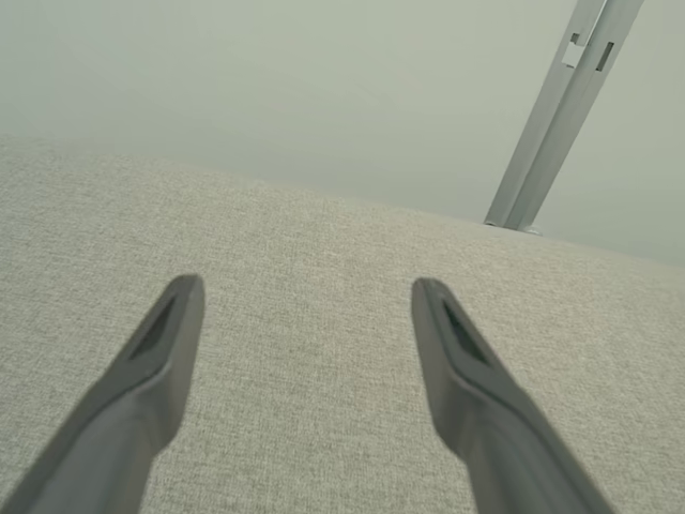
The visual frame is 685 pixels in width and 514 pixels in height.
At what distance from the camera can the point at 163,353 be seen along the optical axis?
0.080m

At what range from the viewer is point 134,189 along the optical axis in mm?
368

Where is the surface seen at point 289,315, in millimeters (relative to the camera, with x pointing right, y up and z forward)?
(-28, -31, 281)

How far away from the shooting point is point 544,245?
0.454 metres

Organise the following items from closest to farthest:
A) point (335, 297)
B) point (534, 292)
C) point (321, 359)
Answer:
point (321, 359) → point (335, 297) → point (534, 292)

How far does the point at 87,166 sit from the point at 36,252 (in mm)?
132

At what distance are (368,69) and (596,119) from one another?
1.004ft

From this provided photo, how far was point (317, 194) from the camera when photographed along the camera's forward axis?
441 millimetres

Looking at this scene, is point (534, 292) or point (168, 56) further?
point (168, 56)

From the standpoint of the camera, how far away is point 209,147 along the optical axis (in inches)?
28.32

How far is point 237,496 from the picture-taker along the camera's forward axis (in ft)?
0.624

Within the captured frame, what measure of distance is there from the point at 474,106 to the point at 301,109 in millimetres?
225

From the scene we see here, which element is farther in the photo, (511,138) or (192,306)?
(511,138)

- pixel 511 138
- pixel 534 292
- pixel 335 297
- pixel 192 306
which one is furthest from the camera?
pixel 511 138

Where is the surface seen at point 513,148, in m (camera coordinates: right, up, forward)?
(0.228, 0.147, 0.728)

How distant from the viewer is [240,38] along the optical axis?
64.5 cm

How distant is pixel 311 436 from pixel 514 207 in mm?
631

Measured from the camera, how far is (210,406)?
0.722 feet

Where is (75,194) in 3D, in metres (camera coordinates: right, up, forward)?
(-0.184, 0.044, 0.343)

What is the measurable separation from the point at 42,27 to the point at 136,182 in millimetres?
417

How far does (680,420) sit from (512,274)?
5.22 inches

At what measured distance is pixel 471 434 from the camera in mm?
78

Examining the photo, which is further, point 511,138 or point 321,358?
point 511,138
